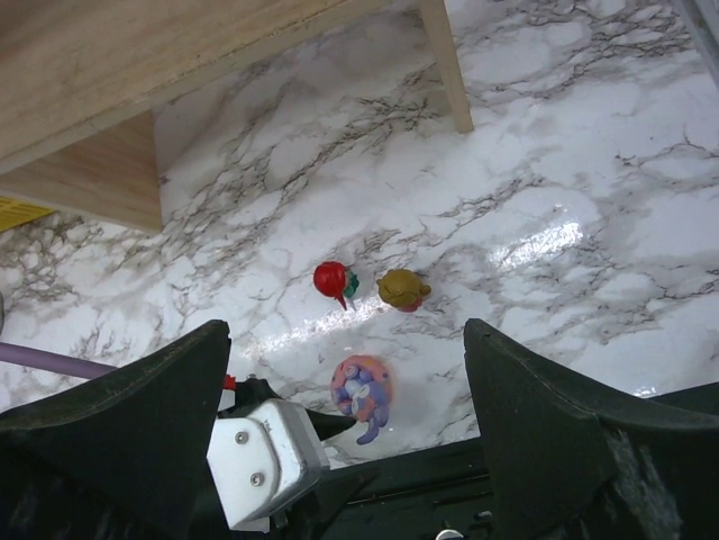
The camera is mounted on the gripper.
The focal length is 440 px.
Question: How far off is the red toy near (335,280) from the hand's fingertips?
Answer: 26.1 cm

